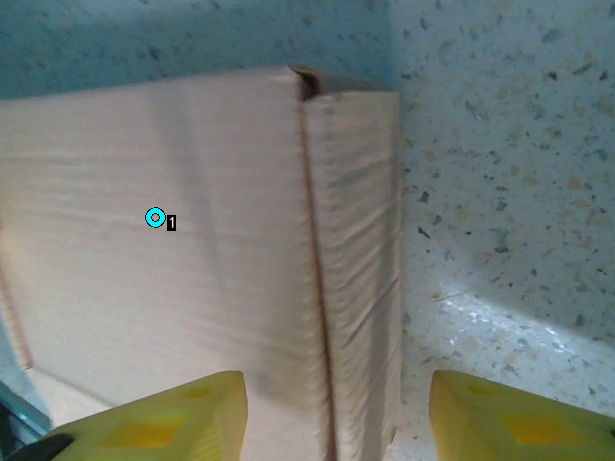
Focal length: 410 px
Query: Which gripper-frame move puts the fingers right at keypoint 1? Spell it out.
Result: five centimetres to the left / three centimetres up / two centimetres forward
